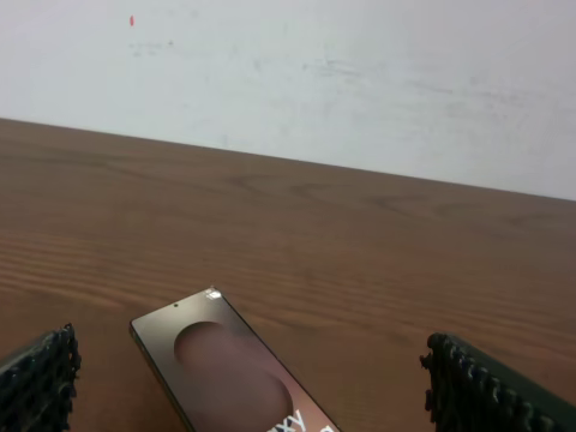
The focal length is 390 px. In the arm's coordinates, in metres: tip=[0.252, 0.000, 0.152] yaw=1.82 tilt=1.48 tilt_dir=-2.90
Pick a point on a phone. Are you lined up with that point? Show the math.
Phone: at (234, 391)
Where the gripper would land if lowered vertically: below the picture
Offset right in the picture ≈ 0.005 m
Offset up in the picture ≈ 0.096 m
Picture right, in the arm's axes = (cos(yaw), sin(yaw)) = (cos(1.82), sin(1.82)) = (-0.247, 0.969)
Picture up, in the arm's axes = (-sin(yaw), cos(yaw)) = (-0.969, -0.247)
Move = offset right * picture right + offset up * picture up = 0.005 * (-0.247, 0.969) + 0.096 * (-0.969, -0.247) = (-0.094, -0.019) m
Goal = tip + move = (0.252, 0.000) + (-0.094, -0.019) = (0.158, -0.019) m
Length of the move = sqrt((-0.094)^2 + (-0.019)^2) = 0.096 m
Lined up (within 0.02 m)? 0.096 >= 0.02, so no
